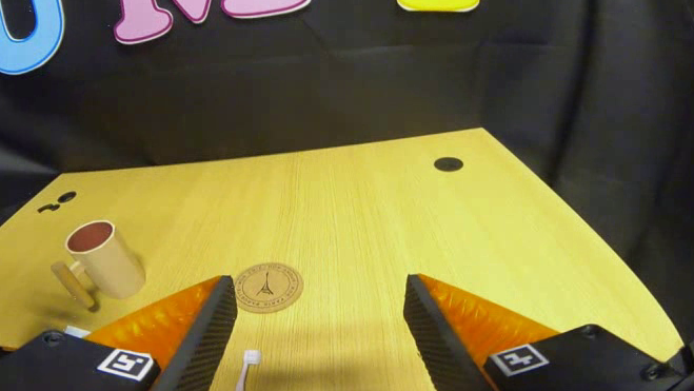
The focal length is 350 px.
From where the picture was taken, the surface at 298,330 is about 0.346 meters away.
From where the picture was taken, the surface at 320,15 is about 0.498 meters away.
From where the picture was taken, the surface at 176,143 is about 0.664 meters away.
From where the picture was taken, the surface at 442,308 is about 0.127 meters away.
